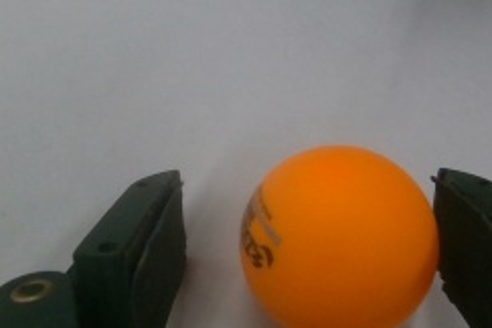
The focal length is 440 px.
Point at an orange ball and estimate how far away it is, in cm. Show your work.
Location: (339, 225)
Endpoints: (241, 246), (436, 246)
Size in pixels = 436 - 241 = 195 px
True size ≈ 3.3 cm
Depth = focal length * true size / size in pixels = 440 * 3.3 / 195 = 7.4 cm
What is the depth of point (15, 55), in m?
0.133
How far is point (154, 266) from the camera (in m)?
0.073
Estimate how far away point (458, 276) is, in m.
0.081
